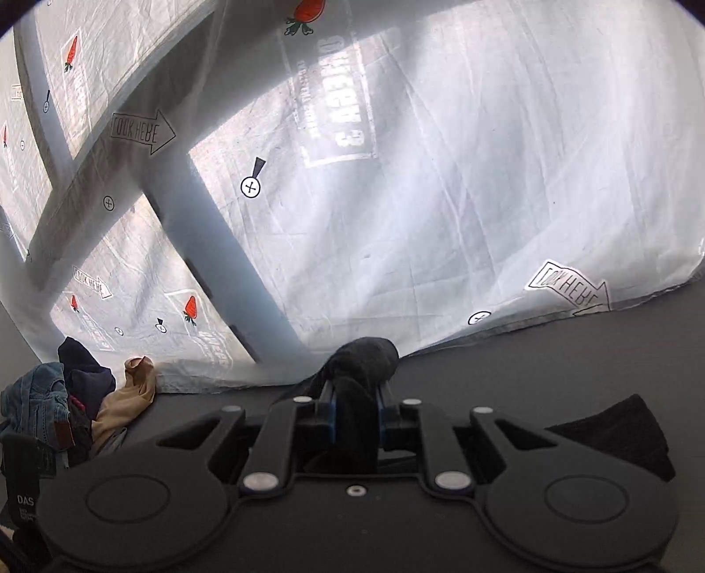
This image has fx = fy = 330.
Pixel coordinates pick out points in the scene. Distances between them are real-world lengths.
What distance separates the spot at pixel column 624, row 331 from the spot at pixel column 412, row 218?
roughly 27.1cm
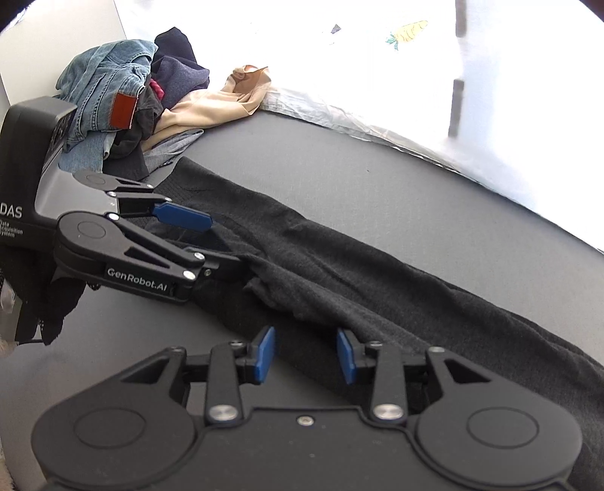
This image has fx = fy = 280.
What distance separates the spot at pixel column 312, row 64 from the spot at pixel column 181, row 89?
roughly 27.4cm
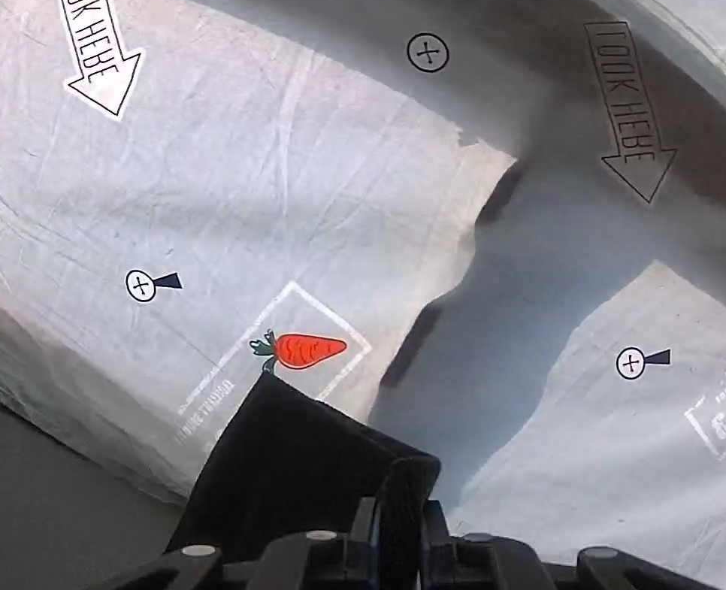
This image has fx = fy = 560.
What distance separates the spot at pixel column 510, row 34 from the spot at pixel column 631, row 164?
roughly 13.3cm
